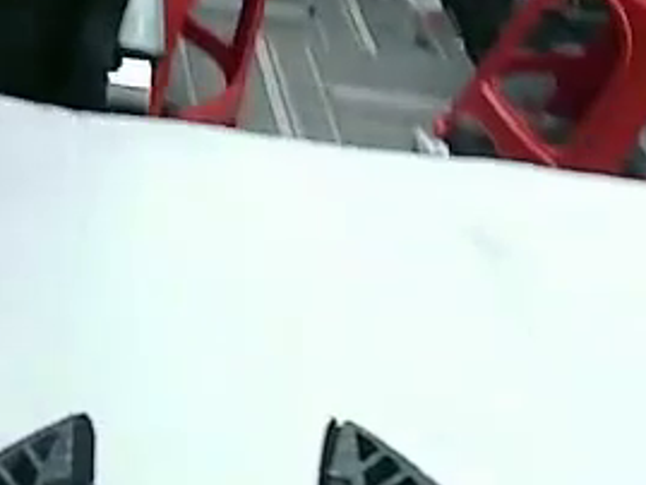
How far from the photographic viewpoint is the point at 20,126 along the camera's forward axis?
1.455ft

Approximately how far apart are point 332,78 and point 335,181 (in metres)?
1.440

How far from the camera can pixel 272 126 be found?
1763 millimetres

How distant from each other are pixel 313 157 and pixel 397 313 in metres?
0.092

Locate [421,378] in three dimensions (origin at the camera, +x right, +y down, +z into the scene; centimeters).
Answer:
(3.8, 5.3, 42.9)

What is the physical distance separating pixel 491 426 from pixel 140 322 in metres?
0.140

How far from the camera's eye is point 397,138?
1.859 meters

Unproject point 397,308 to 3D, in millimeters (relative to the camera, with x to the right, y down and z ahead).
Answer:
(30, 27, 451)

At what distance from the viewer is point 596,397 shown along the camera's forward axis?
1.497ft

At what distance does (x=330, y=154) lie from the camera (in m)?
0.507

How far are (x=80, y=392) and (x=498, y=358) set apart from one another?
0.577ft

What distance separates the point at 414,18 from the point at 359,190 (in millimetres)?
1691

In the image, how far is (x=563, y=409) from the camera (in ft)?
1.461

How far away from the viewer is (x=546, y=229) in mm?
522

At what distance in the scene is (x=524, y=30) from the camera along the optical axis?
182.6 centimetres

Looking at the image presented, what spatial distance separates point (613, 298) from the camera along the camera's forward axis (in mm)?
504

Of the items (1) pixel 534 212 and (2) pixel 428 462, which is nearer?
(2) pixel 428 462

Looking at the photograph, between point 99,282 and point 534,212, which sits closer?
point 99,282

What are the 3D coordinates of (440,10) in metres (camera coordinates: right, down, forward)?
(0.224, -0.449, 2.173)

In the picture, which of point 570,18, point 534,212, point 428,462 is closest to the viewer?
point 428,462

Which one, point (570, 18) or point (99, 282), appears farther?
point (570, 18)

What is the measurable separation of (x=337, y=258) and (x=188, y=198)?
6.7cm

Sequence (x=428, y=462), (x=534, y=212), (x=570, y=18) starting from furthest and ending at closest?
1. (x=570, y=18)
2. (x=534, y=212)
3. (x=428, y=462)
